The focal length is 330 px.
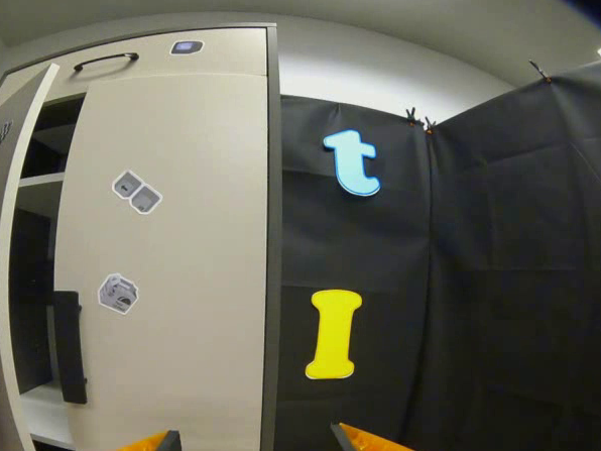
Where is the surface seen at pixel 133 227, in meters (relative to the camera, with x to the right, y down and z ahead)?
(-0.186, -0.004, 0.330)

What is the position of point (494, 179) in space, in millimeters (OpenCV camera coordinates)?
(599, -191, 864)

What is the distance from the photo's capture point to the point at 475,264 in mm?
890

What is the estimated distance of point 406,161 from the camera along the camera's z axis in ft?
3.754

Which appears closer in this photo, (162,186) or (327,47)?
(162,186)

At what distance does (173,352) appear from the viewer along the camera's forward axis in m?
0.310

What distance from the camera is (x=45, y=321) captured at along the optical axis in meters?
0.539

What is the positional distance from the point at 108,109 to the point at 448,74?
1952 millimetres

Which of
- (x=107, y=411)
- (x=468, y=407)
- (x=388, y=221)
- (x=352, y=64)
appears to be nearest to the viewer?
(x=107, y=411)

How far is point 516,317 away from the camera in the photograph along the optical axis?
27.98 inches

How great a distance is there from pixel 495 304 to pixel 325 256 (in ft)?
1.802

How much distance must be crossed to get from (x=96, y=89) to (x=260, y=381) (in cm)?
50.7

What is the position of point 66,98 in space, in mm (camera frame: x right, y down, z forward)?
(-346, -256, 378)

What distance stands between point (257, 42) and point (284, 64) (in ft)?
2.986

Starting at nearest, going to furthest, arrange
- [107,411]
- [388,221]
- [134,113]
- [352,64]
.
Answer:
[107,411] → [134,113] → [388,221] → [352,64]

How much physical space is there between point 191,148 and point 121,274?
187 millimetres

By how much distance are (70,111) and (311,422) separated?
114.1 centimetres

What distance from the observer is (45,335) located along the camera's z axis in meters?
0.528

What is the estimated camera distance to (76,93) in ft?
1.242

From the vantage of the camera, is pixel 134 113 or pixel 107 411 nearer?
pixel 107 411

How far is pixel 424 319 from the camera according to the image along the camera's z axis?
1.020m

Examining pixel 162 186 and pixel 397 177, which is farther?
pixel 397 177

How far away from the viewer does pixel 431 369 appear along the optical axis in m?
0.931
